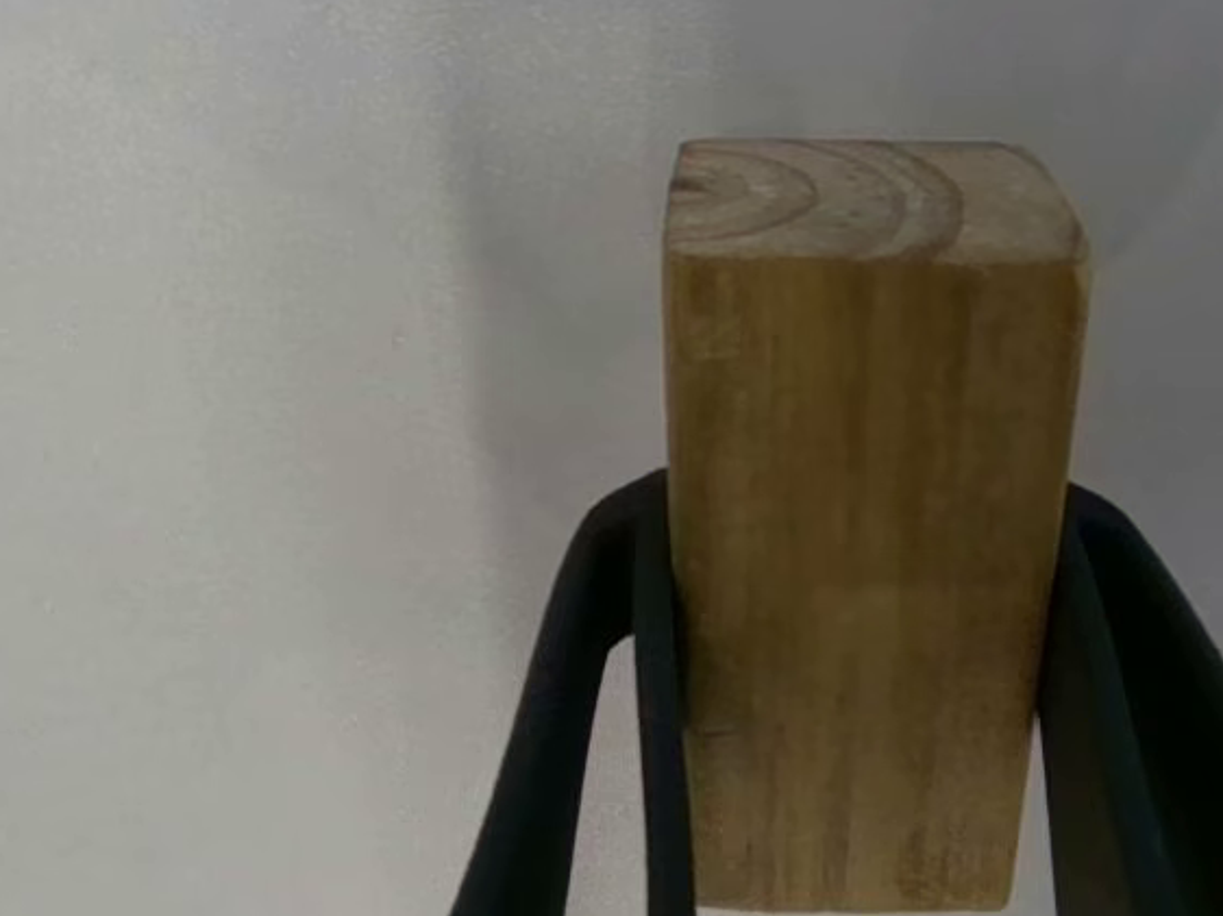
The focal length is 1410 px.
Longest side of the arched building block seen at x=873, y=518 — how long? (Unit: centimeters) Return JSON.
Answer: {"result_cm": 6.3}
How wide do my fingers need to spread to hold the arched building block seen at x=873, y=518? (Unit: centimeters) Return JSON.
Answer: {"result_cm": 2.8}
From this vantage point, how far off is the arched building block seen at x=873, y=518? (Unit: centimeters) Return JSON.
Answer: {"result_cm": 10.2}
